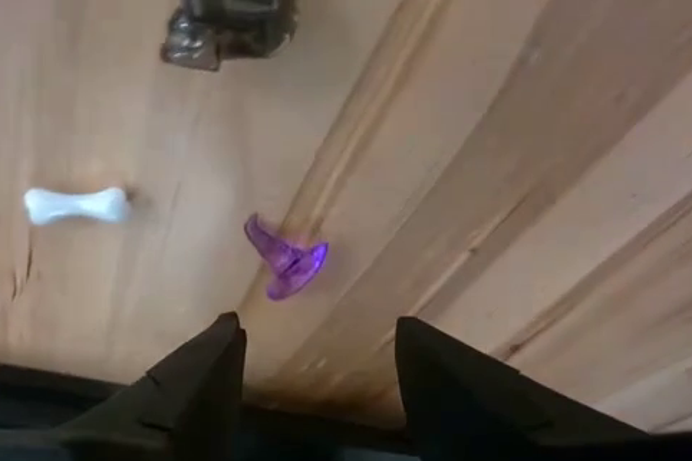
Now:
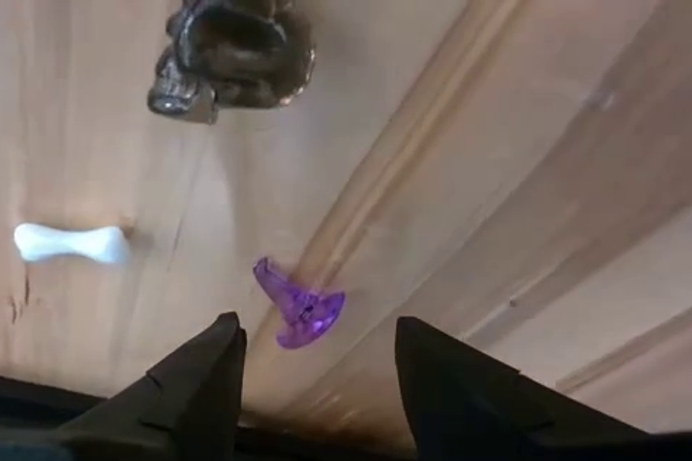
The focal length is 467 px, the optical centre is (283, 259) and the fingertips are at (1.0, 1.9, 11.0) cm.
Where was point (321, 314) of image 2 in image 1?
[307, 265]
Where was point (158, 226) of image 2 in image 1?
[158, 185]
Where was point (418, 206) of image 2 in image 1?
[388, 156]
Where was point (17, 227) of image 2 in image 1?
[25, 193]
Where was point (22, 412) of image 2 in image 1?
[17, 397]
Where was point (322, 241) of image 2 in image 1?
[306, 195]
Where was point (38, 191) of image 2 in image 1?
[45, 155]
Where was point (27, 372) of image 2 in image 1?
[23, 354]
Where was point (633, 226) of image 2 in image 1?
[566, 170]
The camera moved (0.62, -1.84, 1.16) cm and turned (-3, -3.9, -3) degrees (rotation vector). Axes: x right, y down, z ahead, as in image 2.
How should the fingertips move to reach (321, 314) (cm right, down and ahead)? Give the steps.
In image 1: (307, 265)
Lens distortion: small
Without the rotation = (307, 265) rotated by (3, 3.9, 3) degrees = (339, 243)
Parallax in y = 243 - 314 = -71 px
Pixels from centre = 243 - 259 = -16 px
Depth = (focal length × move down - pixels from centre × move ahead) / parallax = (467 × (-1.84) - (-16) × 1.16) / (-71) = (-859.28 - (-18.56)) / (-71) = -840.72 / (-71) = 11.8 cm
Right of the camera = (x - centre x) × depth / focal length = (321 - 283) × 11.8 / 467 = 1.0 cm
Down from the camera = (y - centre y) × depth / focal length = (314 - 259) × 11.8 / 467 = 1.4 cm
From the fingertips = (right, down, depth) - fingertips = (1.0, 1.4, 11.8) - (1.0, 1.9, 11.0) = (0.0, -0.5, 0.8) cm
Between the fingers? maybe
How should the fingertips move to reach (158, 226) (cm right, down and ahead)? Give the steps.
In image 1: (158, 185)
Lens distortion: small
Without the rotation = (158, 185) rotated by (3, 3.9, 3) degrees = (195, 155)
Parallax in y = 155 - 226 = -71 px
Pixels from centre = 155 - 259 = -104 px
Depth = (focal length × move down - pixels from centre × move ahead) / parallax = (467 × (-1.84) - (-104) × 1.16) / (-71) = (-859.28 - (-120.64)) / (-71) = -738.64 / (-71) = 10.4 cm
Right of the camera = (x - centre x) × depth / focal length = (158 - 283) × 10.4 / 467 = -2.8 cm
Down from the camera = (y - centre y) × depth / focal length = (226 - 259) × 10.4 / 467 = -0.7 cm
From the fingertips = (right, down, depth) - fingertips = (-2.8, -0.7, 10.4) - (1.0, 1.9, 11.0) = (-3.8, -2.6, -0.6) cm
Between the fingers? no
